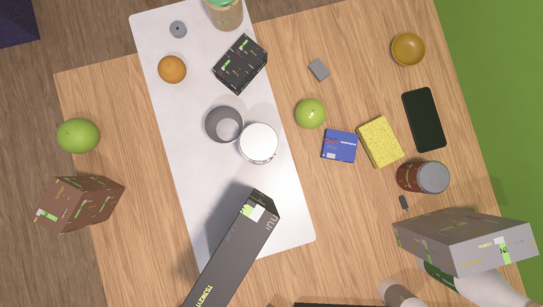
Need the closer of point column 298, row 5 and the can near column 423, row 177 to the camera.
The can near column 423, row 177.
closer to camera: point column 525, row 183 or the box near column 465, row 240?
The box near column 465, row 240.
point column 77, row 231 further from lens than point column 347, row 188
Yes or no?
Yes.
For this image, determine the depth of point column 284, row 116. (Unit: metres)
0.750 metres.
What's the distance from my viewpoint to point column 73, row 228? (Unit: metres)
0.583 metres.
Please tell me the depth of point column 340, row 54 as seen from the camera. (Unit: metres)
0.765 metres.
